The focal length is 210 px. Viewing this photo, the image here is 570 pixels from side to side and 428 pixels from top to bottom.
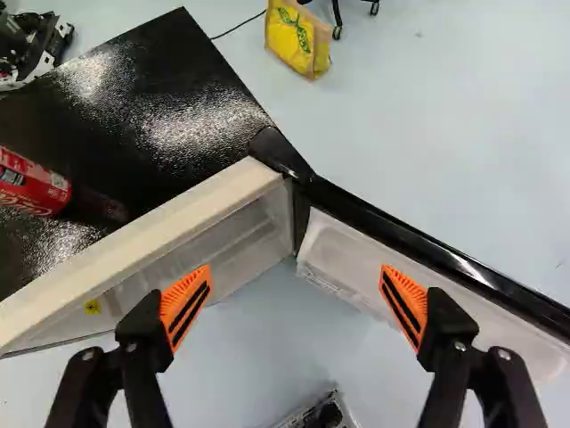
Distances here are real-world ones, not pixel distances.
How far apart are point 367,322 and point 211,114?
988 millimetres

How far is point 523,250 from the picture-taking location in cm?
104.5

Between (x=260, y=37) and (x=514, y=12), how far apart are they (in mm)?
2021

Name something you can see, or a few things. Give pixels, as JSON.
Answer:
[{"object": "red can", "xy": [35, 186]}]

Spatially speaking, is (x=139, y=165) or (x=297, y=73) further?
(x=297, y=73)

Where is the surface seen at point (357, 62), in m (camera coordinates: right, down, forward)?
(0.418, -1.049, 1.391)

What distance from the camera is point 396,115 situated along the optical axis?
1.277 m

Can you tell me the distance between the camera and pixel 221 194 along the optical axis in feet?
0.899

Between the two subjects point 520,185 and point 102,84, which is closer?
point 102,84

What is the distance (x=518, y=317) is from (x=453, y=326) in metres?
0.235

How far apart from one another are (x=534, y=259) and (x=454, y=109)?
0.937m

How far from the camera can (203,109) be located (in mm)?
313

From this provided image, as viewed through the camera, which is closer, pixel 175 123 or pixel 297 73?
pixel 175 123

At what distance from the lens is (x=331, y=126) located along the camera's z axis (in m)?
1.260

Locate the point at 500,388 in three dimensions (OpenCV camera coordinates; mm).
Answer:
(91, 73, 89)

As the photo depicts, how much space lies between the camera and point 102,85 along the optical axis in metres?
0.330

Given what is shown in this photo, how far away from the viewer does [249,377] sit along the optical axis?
89.1 centimetres

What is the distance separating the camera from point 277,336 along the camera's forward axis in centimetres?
93.7
